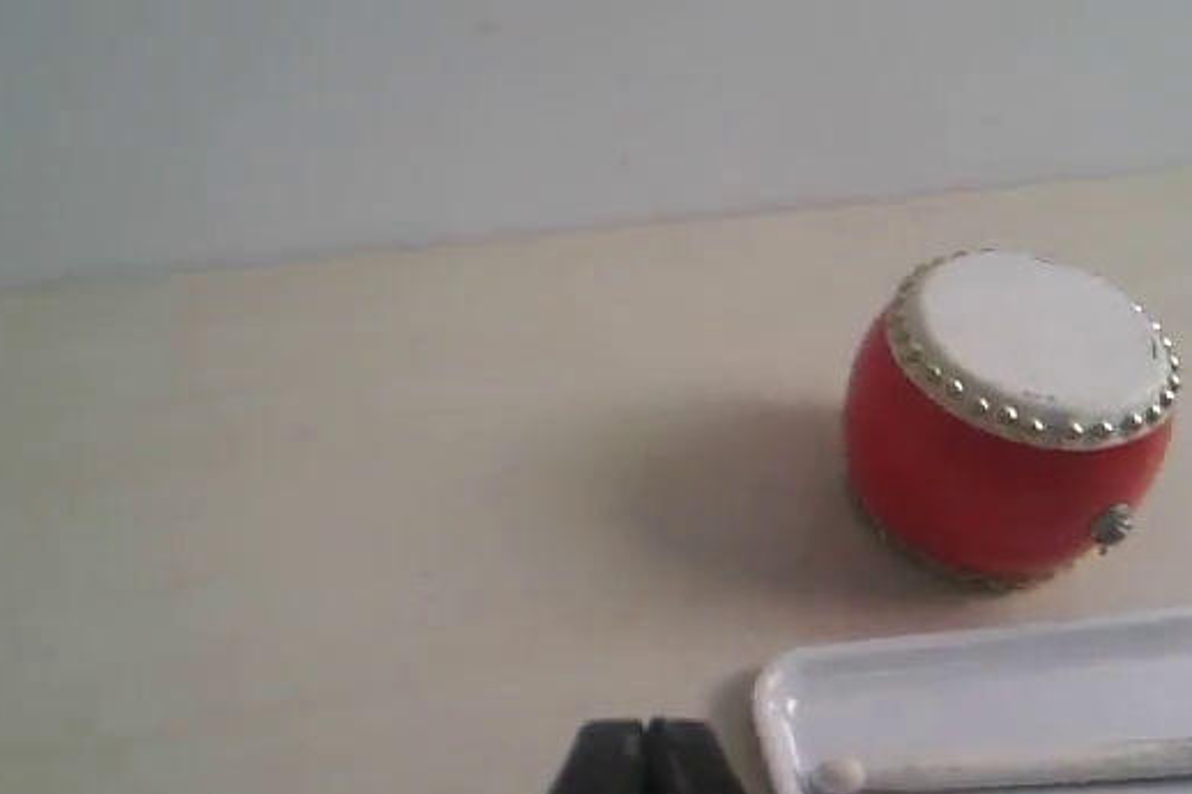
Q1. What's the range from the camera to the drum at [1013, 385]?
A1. 452mm, roughly.

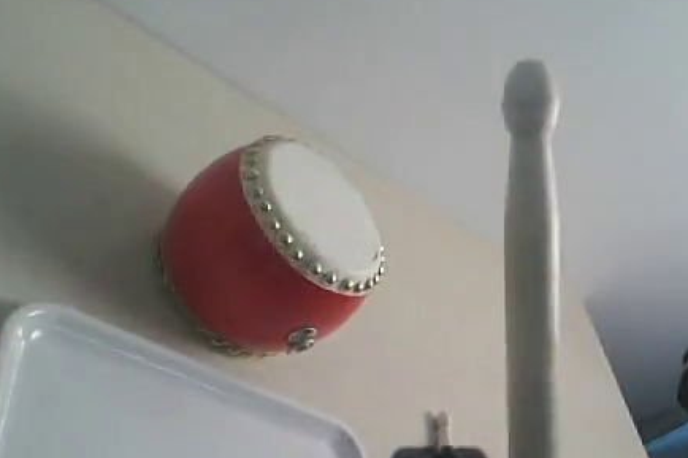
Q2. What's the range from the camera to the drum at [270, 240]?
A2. 469mm, roughly.

